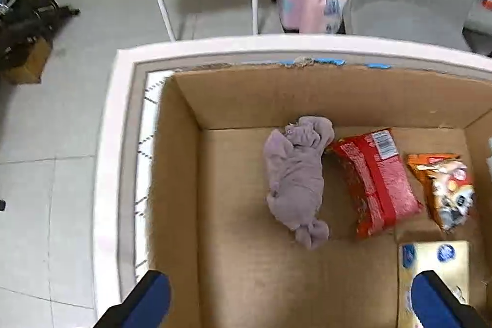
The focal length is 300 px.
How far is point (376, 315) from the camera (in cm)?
27.4
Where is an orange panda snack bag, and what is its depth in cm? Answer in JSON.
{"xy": [447, 188], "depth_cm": 25.9}
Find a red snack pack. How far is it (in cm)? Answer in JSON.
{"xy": [378, 185], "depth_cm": 27.3}
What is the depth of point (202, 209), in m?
0.283
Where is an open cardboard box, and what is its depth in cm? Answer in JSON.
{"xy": [179, 195], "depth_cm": 23.3}
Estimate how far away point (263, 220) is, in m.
0.287
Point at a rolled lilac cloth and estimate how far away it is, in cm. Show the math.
Pixel: (299, 175)
Endpoints: (294, 237), (299, 117)
Apparent span = sqrt((299 - 294)^2 + (237 - 117)^2) = 120 px
Physical span ≈ 10.8 cm
Depth = focal length * physical span / apparent span = 300 * 10.8 / 120 = 27.0 cm
